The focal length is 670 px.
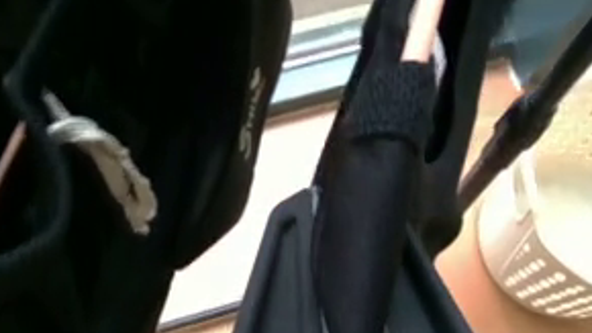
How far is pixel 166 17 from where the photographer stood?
0.354 metres

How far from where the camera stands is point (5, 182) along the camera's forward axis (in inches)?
10.55

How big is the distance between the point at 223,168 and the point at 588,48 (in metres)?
0.272

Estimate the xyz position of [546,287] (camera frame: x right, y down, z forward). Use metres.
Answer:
(0.425, 0.205, 1.117)

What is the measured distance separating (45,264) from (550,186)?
1281 millimetres

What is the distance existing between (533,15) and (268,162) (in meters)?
0.613

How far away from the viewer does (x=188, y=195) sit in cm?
48.0

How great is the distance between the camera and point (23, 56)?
253 millimetres

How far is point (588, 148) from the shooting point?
131.7 centimetres

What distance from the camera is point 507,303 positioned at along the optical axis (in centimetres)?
128.8

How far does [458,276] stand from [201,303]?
0.507 meters

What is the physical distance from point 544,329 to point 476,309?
0.449ft

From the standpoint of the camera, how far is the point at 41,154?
0.255 m

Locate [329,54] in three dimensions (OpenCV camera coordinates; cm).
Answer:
(7.0, -23.2, 142.3)

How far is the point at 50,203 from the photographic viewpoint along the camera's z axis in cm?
24.4

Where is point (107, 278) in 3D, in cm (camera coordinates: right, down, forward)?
(-10.9, 6.5, 37.7)

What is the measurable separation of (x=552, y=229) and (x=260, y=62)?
37.55 inches

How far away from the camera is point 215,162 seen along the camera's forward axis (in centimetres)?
50.3
